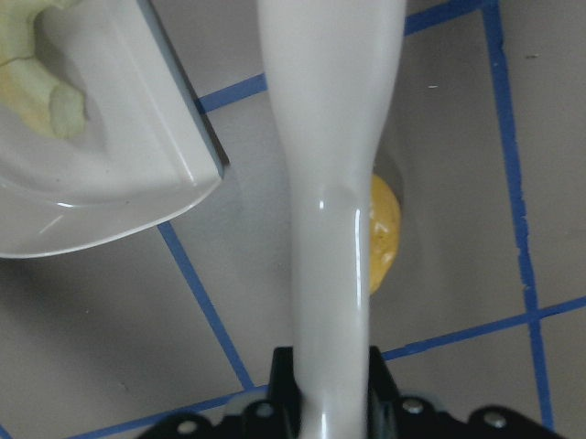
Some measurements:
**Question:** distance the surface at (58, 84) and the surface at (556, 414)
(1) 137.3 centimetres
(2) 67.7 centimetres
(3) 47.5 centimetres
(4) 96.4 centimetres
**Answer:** (3) 47.5 centimetres

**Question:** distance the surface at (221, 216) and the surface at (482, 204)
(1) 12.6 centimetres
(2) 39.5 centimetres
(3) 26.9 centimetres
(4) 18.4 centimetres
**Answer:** (4) 18.4 centimetres

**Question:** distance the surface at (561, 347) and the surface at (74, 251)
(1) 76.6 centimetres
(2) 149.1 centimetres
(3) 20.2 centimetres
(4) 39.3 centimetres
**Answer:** (4) 39.3 centimetres

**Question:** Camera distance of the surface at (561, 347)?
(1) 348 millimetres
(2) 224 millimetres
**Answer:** (1) 348 millimetres

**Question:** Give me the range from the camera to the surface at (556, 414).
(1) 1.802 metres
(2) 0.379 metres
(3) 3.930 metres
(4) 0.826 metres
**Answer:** (2) 0.379 metres

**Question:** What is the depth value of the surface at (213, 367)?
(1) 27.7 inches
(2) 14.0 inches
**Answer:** (2) 14.0 inches

